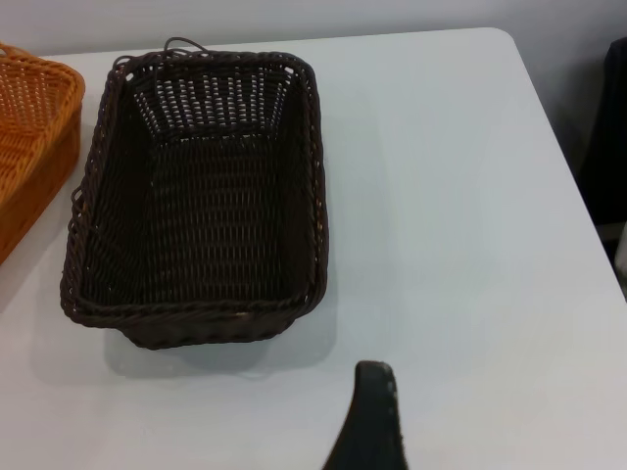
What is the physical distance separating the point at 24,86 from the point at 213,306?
1.172 feet

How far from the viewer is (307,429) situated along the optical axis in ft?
1.510

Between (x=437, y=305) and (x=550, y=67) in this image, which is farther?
(x=550, y=67)

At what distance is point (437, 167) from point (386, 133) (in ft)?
0.223

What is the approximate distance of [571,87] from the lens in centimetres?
84.7

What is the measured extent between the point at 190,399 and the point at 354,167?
27.7 centimetres

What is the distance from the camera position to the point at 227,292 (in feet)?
1.724

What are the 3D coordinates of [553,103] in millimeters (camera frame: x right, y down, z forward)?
(354, -199, 871)

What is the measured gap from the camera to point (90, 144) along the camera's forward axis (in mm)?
639

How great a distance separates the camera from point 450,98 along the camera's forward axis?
2.161 feet

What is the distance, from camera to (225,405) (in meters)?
0.473

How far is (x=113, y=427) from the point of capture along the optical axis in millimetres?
467

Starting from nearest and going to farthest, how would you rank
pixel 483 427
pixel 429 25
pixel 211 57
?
pixel 483 427
pixel 211 57
pixel 429 25

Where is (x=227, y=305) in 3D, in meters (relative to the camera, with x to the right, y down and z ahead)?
(-0.057, 0.046, 0.419)

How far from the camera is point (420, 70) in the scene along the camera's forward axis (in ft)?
2.244

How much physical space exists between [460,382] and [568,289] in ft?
0.440

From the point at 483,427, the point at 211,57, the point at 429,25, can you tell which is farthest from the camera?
the point at 429,25

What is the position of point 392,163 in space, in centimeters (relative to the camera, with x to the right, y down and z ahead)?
(8.6, -7.9, 60.8)

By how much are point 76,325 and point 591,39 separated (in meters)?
0.709

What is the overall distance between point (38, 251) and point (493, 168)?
0.446 m

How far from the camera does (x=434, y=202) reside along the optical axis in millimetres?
579

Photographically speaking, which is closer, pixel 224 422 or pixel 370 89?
pixel 224 422

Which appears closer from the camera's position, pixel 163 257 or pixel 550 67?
pixel 163 257
